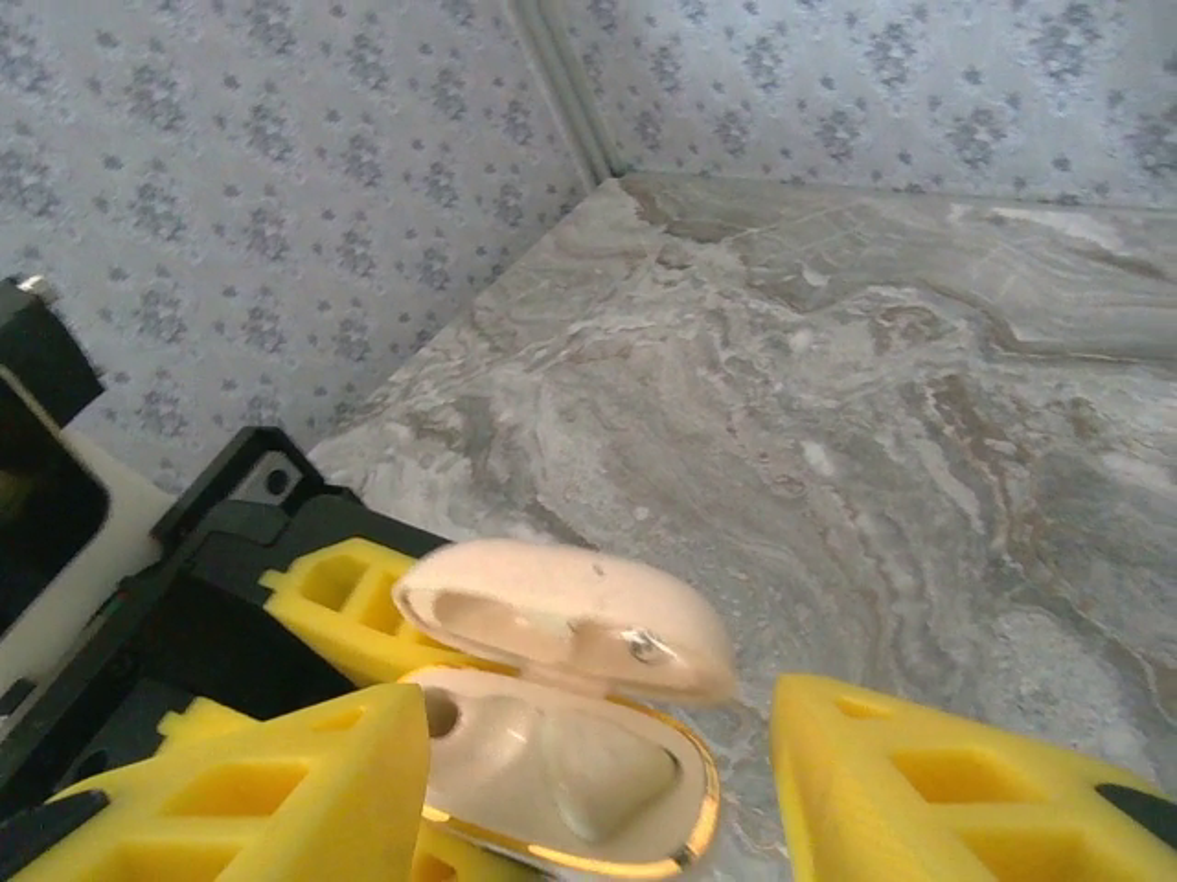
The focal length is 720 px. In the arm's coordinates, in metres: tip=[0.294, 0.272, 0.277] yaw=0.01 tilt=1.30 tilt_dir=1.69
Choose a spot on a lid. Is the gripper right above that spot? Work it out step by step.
Lid: pixel (558, 610)
Where the gripper would land: (613, 730)
Error right in the image ≈ -0.002 m
Error up in the image ≈ 0.012 m
Image right, in the arm's axes = (cos(yaw), sin(yaw)) = (cos(0.01), sin(0.01)) = (1.000, 0.010)
Image up, in the arm's axes = (-sin(yaw), cos(yaw)) = (-0.010, 1.000)
Move = error right × image right + error up × image up = -0.002 × (1.000, 0.010) + 0.012 × (-0.010, 1.000) = (-0.002, 0.012) m
Target = tip + move = (0.294, 0.272) + (-0.002, 0.012) = (0.292, 0.284) m
Length of the move = √((-0.002)² + 0.012²) = 0.012 m
Lined up (within 0.02 m)? 0.012 < 0.02, so yes
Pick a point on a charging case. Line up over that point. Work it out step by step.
Charging case: pixel (558, 772)
Where the gripper would land: (613, 730)
Error right in the image ≈ -0.007 m
Error up in the image ≈ -0.005 m
Image right, in the arm's axes = (cos(yaw), sin(yaw)) = (cos(0.01), sin(0.01)) = (1.000, 0.010)
Image up, in the arm's axes = (-sin(yaw), cos(yaw)) = (-0.010, 1.000)
Move = error right × image right + error up × image up = -0.007 × (1.000, 0.010) + (-0.005) × (-0.010, 1.000) = (-0.007, -0.005) m
Target = tip + move = (0.294, 0.272) + (-0.007, -0.005) = (0.287, 0.267) m
Length of the move = √((-0.007)² + (-0.005)²) = 0.009 m
Lined up before the move (within 0.02 m)? 0.009 < 0.02, so yes
